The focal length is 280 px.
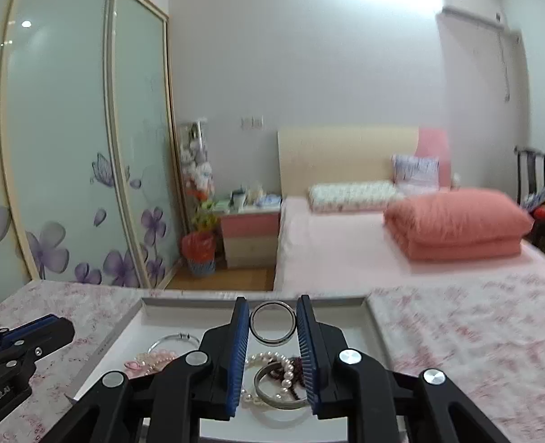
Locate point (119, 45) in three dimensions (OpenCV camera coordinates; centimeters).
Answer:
(-97.6, -114.5, 131.9)

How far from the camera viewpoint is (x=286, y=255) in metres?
1.29

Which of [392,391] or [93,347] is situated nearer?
[392,391]

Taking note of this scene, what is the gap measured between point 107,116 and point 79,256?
80.9cm

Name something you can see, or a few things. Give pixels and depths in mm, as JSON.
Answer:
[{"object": "tray", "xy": [377, 326], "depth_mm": 281}]

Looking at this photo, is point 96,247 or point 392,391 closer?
point 392,391

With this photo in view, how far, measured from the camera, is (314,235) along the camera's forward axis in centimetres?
147.8

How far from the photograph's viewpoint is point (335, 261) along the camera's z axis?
1.18 m

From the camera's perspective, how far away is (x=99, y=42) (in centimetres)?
114.4

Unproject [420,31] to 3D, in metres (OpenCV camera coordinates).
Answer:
(1.304, -1.706, 1.780)

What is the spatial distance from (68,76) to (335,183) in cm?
197.7

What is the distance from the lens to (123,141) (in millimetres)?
1493

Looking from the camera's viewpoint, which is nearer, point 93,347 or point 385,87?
point 93,347

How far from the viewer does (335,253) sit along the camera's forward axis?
4.127ft

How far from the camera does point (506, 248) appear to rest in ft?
3.12

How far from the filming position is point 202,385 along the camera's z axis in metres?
0.07

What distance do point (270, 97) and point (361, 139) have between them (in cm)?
80.0

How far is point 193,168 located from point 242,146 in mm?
447
